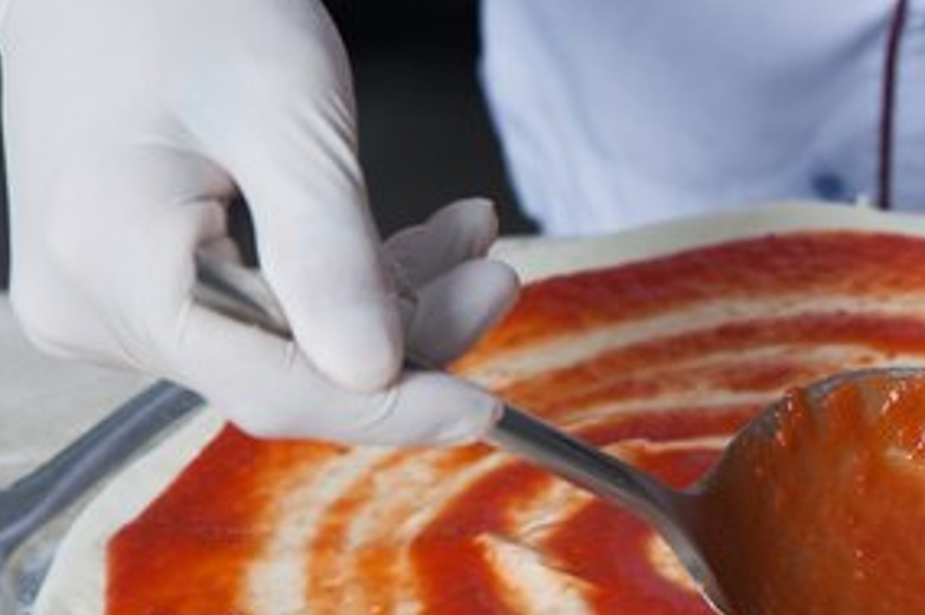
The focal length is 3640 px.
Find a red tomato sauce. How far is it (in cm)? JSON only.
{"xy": [653, 613], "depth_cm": 90.9}
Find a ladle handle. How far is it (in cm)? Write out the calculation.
Pixel: (506, 431)
Edge pixels: (200, 274), (682, 528)
Size in the image = √((682 - 200)² + (528 - 274)²) = 545 px
Real size ≈ 13.0 cm
Depth = focal length × real size / size in the image = 3640 × 13.0 / 545 = 86.8 cm
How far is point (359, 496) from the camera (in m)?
0.96
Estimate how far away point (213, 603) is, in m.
0.92
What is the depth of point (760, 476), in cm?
90.6
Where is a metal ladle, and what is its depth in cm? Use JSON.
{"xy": [861, 551], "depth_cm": 90.2}
